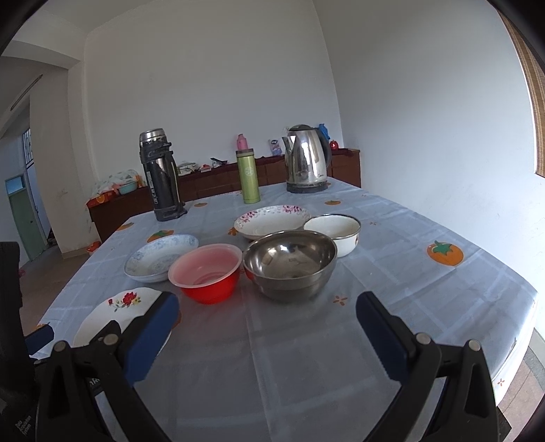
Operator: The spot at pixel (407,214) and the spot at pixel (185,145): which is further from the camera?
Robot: the spot at pixel (185,145)
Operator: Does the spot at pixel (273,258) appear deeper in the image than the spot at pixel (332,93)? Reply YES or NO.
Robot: NO
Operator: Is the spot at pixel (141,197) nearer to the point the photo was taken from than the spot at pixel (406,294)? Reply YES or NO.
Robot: NO
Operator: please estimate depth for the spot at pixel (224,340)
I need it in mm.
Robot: 223 millimetres
